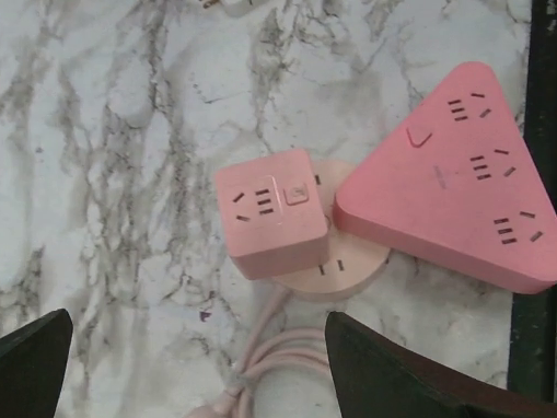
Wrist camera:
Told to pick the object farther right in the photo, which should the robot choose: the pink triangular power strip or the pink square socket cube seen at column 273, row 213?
the pink triangular power strip
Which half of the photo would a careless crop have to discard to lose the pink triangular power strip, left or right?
right
